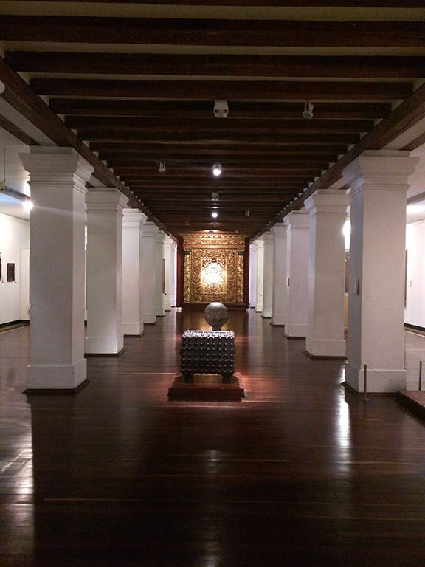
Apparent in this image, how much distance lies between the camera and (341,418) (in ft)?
16.7

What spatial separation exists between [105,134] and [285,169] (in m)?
3.06

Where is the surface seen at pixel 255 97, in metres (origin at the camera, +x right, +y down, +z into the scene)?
(0.45, -1.95, 4.55)

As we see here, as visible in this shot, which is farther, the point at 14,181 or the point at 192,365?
the point at 14,181

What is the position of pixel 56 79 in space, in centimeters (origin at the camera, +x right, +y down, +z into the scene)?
(-159, -207, 443)

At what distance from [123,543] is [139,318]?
8748 mm

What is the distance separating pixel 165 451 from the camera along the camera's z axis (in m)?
4.07

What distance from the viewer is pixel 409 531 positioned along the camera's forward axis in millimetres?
2867

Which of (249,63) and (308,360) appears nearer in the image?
(249,63)

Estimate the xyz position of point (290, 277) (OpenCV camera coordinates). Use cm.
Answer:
(202, -14, 1130)

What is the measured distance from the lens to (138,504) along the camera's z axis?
315cm

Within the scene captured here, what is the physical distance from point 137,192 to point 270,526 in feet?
25.9

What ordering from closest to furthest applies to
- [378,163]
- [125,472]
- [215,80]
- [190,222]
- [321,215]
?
[125,472]
[215,80]
[378,163]
[321,215]
[190,222]

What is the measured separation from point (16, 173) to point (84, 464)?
6.41 metres

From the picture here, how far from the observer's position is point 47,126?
16.1 ft

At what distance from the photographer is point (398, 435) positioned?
4.57 m

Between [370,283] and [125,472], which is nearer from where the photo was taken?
[125,472]

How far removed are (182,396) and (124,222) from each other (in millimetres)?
6352

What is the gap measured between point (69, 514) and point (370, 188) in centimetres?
521

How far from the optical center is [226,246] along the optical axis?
2194 centimetres

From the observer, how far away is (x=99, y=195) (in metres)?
8.30

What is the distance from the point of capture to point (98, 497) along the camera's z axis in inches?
127

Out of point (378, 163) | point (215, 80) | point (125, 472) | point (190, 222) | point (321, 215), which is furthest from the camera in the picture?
point (190, 222)
